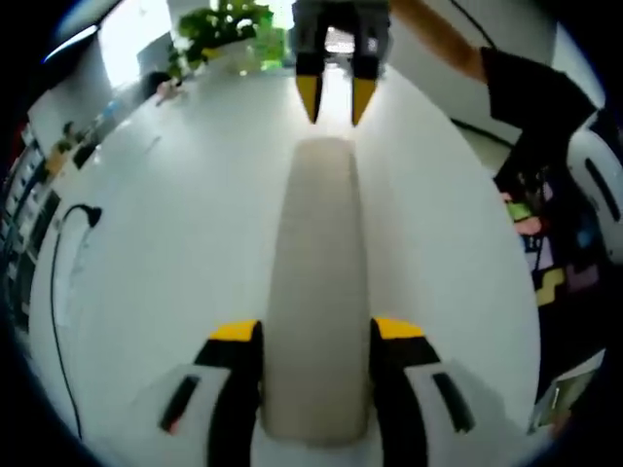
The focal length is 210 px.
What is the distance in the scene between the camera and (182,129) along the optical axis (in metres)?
0.281

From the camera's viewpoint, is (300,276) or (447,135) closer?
(300,276)

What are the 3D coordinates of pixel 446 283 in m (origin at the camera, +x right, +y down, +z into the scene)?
(0.099, 0.041, 0.130)

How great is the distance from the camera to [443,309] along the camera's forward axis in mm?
119

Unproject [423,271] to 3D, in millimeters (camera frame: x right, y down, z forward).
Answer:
(80, 32, 136)

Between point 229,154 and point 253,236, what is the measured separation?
0.427ft

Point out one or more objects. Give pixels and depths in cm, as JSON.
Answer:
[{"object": "table", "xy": [156, 253], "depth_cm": 14.7}, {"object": "closed cutlery case", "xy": [316, 282], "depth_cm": 10.4}]

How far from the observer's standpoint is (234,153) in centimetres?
21.9

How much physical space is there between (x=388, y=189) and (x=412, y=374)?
0.159 meters

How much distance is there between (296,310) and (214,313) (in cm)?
6.8

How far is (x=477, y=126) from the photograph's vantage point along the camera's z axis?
178.0 cm

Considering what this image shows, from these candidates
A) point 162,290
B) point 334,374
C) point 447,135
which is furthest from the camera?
point 447,135

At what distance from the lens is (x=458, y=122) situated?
181.8cm

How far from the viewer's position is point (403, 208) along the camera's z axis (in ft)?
0.553

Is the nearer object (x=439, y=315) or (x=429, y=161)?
(x=439, y=315)

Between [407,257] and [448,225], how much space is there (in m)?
0.059

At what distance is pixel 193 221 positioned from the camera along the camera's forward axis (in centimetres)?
16.5

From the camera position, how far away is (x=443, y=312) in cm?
11.8
